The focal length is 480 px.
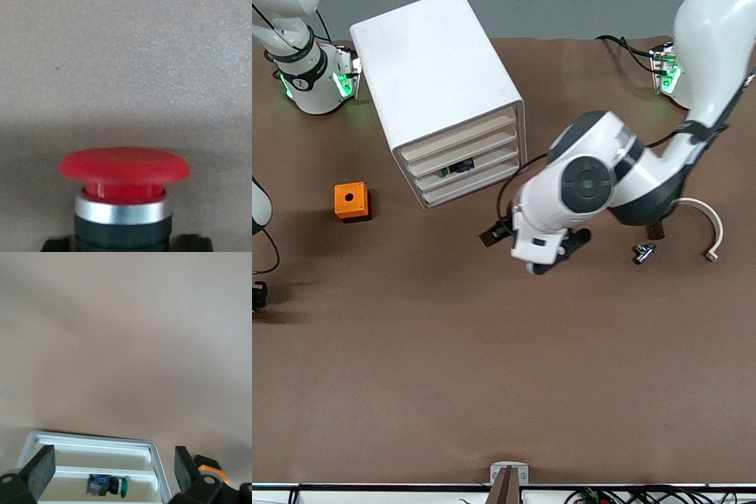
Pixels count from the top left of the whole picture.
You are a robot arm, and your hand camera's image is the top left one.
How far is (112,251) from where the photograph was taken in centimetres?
13.3

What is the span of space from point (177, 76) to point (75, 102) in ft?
0.115

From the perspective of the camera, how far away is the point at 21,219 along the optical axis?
0.525ft

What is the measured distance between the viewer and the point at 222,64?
15.5cm

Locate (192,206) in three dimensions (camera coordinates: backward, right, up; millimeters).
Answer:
(-157, 22, -26)

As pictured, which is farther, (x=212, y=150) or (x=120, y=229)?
(x=212, y=150)

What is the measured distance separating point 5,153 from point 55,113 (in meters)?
0.021

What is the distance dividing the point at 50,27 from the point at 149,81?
3.7cm

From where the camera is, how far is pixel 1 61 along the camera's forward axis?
15.8 cm

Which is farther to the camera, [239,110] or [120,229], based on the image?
[239,110]

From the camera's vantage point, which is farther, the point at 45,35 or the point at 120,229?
the point at 45,35

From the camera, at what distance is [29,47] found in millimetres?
157

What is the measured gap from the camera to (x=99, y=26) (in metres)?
0.156

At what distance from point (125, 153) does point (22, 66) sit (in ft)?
0.149

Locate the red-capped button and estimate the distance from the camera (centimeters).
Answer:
[124, 169], 13.1 centimeters

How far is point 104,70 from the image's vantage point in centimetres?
15.7

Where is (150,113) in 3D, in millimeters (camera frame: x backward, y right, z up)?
(-157, 8, 4)

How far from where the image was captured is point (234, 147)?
0.512ft
